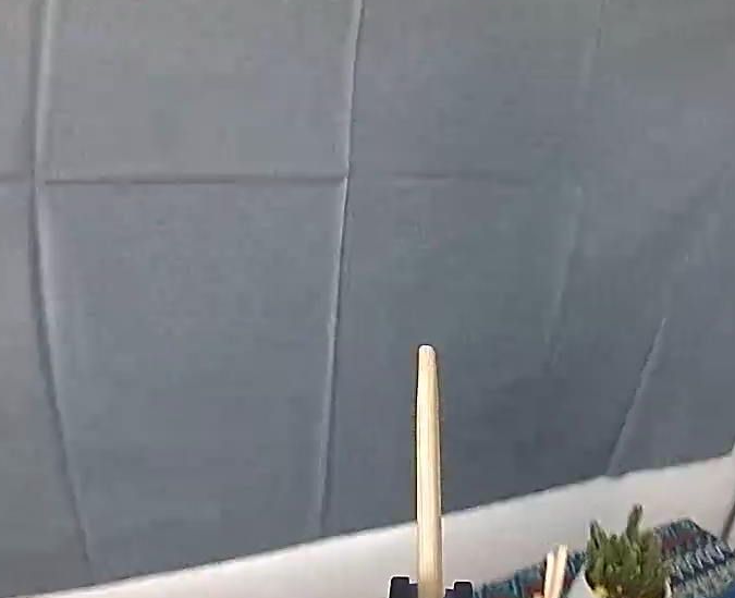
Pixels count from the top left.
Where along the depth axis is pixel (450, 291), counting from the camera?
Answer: Around 522 mm.
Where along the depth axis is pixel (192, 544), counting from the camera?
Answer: Around 489 mm.
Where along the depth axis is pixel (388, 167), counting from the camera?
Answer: Around 470 mm.
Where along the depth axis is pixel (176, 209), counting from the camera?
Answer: Around 415 mm.
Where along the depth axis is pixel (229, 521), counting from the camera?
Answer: Around 498 mm.
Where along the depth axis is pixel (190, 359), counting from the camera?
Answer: Around 447 mm.
